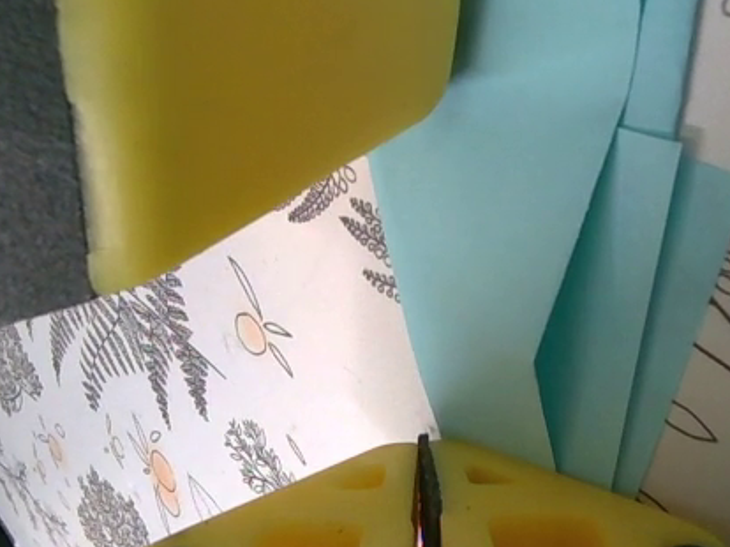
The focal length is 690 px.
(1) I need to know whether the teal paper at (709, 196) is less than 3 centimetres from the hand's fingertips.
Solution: no
